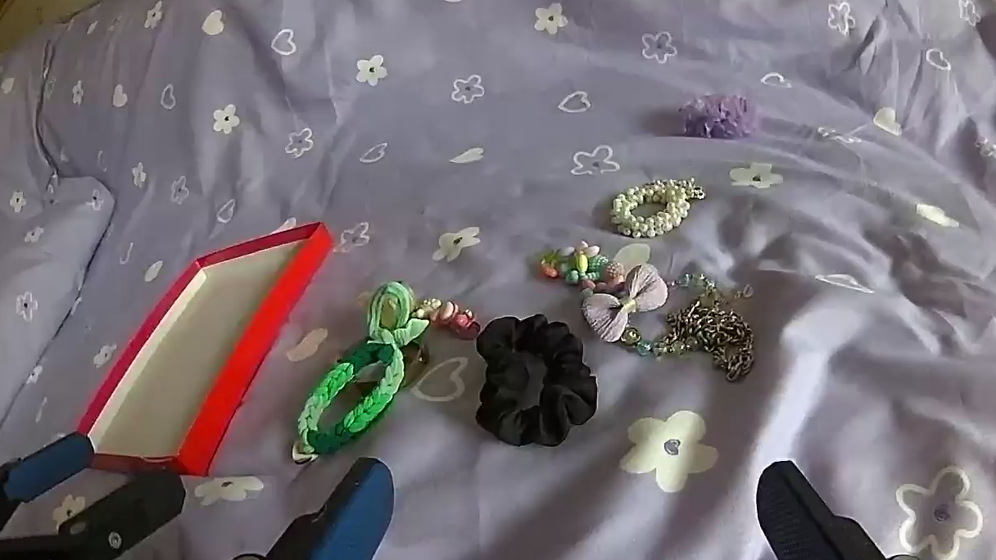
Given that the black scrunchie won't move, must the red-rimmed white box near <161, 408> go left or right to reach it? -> Right.
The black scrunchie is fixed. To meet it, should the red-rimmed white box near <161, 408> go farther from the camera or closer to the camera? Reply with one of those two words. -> Closer.
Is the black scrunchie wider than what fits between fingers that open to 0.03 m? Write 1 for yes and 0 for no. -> 1
